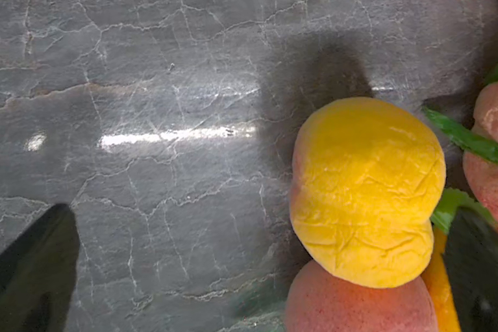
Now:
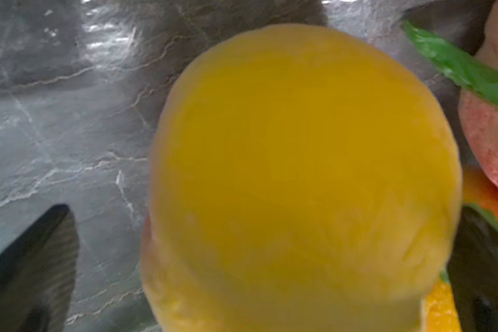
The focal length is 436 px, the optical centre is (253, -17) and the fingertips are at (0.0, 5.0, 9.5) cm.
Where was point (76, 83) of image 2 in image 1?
[248, 126]
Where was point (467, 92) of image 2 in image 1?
[465, 151]
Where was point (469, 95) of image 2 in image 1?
[467, 153]
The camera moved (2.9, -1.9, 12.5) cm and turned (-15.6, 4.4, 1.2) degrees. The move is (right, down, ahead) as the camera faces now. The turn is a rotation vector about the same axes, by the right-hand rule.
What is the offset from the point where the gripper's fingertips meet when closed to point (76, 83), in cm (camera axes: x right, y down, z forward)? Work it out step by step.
Match in image 1: (248, 126)
Lens distortion: small
With the camera's turn undone = (248, 126) rotated by (15.6, -4.4, -1.2) degrees = (217, 3)
Shift in x = 217 - 76 = 141 px
Pixels from centre = 217 - 253 = -36 px
Depth = (focal length * move right - pixels from centre * move ahead) / shift = (436 * 2.9 - (-36) * 12.5) / 141 = (1264.4 - (-450)) / 141 = 1714.4 / 141 = 12.2 cm
Right of the camera ~ -4.9 cm
Down from the camera ~ 2.6 cm
Offset = (right, down, depth) - fingertips = (-4.9, 2.6, 12.2) - (0.0, 5.0, 9.5) = (-4.9, -2.4, 2.7) cm
Is that point where the fingertips would close? no
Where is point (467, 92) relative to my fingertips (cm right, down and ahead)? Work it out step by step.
Match in image 1: (465, 151)
Lens distortion: small, but non-square pixels can throw off triangulation
Depth by eye ~ 15.6 cm
Right of the camera ~ 7.6 cm
Down from the camera ~ 3.6 cm
Offset = (right, down, depth) - fingertips = (7.6, 3.6, 15.6) - (0.0, 5.0, 9.5) = (7.6, -1.4, 6.1) cm
Is that point where the fingertips would close? no
